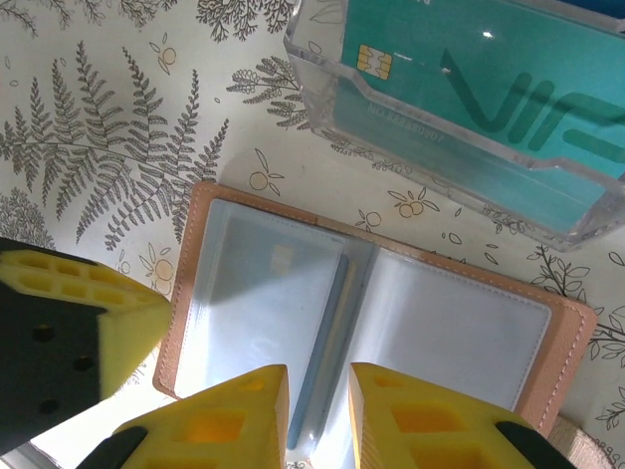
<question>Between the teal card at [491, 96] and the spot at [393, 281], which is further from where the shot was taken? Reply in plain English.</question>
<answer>The spot at [393, 281], I'd say.</answer>
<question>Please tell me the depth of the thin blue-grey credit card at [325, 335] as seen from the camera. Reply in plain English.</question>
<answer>It's roughly 15.2 centimetres from the lens.</answer>
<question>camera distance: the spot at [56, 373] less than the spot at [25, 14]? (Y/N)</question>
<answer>Y</answer>
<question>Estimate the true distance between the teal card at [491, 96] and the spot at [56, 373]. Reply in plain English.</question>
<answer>It's about 15.8 centimetres.</answer>
